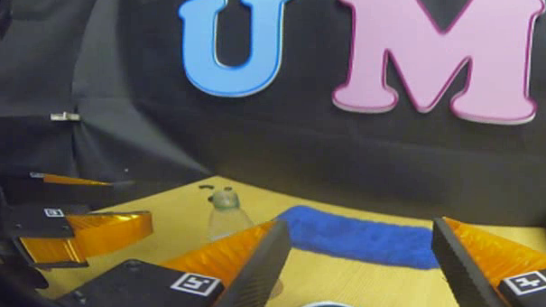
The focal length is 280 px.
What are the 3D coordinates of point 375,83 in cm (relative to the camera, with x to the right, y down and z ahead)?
(17.4, -13.8, 43.6)

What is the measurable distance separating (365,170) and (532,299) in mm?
500

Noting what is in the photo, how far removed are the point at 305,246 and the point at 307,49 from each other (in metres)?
0.43

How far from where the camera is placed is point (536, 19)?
0.23 metres

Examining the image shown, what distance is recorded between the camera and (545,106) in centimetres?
27.6

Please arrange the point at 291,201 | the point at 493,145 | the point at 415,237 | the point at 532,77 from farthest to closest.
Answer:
the point at 291,201 > the point at 415,237 > the point at 493,145 > the point at 532,77

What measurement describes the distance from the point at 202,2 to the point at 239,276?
0.68m

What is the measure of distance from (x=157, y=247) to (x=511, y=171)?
28.76 inches

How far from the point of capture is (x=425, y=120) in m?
0.41

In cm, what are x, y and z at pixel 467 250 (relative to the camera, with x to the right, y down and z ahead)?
(7.9, 5.1, 8.9)

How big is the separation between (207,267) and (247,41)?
57.0 cm

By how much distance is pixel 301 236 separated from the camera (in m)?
0.53

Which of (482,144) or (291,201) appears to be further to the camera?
(291,201)

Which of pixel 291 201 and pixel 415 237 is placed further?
pixel 291 201

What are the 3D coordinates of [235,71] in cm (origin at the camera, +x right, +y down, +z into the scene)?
(-9.3, -20.3, 59.2)

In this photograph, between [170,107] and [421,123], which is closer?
[421,123]

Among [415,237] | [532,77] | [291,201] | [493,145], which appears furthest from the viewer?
[291,201]

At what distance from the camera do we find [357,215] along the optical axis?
0.58 m

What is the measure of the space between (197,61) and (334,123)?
393 millimetres

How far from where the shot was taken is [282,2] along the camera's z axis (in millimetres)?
473

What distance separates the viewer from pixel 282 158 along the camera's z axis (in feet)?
2.05

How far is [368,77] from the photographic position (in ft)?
1.44

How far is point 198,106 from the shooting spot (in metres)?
0.70
